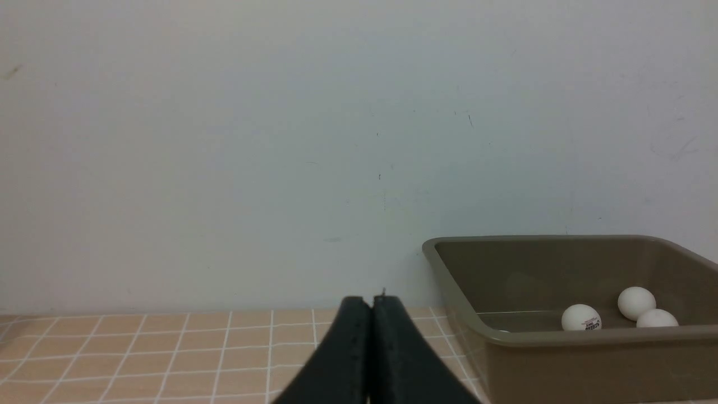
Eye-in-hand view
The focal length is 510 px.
Am I right that the box at column 571, row 337 is closer to the camera than the spot at column 378, row 279, or not? (yes/no) -> Yes
Am I right that the spot at column 560, row 183 is closer to the camera than the spot at column 656, row 339, or not? (yes/no) -> No
Taking 350 mm as the threshold, is the spot at column 660, row 215 beyond it from the camera? (yes/no) -> Yes
I'd like to know the distance between the box at column 571, row 337 and the spot at column 429, row 225. I need it in mm. Leave out the unit. -> 240
